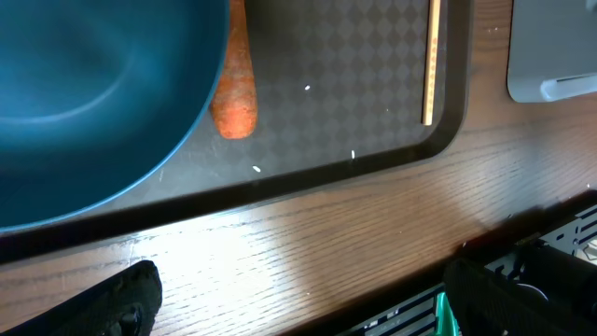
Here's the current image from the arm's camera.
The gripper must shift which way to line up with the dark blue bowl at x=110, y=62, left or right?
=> left
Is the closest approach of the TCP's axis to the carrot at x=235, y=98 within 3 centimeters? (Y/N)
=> N.
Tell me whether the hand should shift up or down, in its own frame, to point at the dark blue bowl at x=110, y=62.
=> up
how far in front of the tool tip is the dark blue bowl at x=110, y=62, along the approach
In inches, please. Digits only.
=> 4.3
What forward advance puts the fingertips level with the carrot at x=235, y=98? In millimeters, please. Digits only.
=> 105
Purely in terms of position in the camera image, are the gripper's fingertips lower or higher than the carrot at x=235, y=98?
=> Lower.
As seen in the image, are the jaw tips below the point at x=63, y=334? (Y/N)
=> N.
